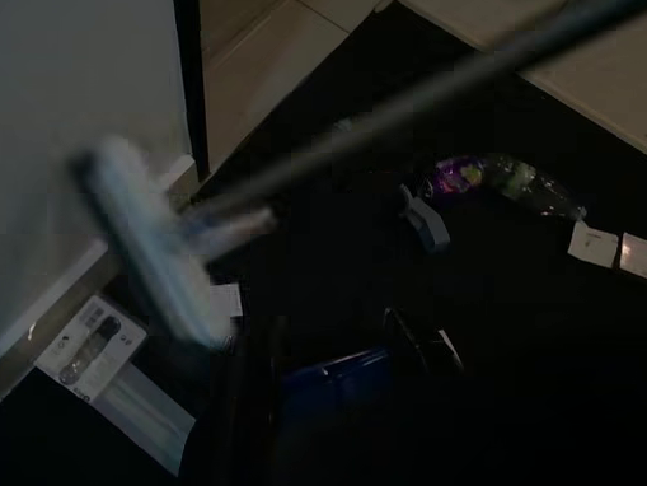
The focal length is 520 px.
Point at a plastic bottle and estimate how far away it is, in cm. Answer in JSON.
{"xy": [515, 178], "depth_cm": 77.2}
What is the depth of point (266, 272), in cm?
71.9
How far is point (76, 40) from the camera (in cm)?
39.0
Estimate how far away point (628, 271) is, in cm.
77.5
